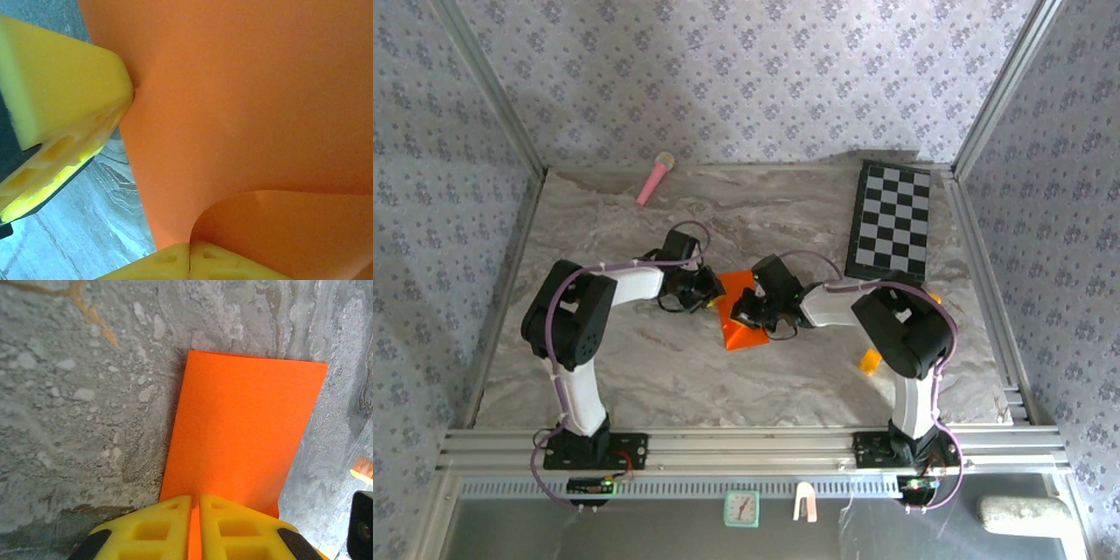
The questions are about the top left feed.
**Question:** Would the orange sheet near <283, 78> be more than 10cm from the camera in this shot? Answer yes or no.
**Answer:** No

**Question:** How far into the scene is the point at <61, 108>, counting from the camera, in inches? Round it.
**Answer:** Estimated at 3in.

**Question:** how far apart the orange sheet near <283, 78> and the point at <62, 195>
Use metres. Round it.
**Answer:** They're about 0.16m apart.

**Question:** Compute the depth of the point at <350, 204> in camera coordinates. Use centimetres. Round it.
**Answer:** I'd say 6cm.

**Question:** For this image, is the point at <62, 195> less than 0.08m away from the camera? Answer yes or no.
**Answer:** No

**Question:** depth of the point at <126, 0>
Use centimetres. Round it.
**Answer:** 9cm from the camera.

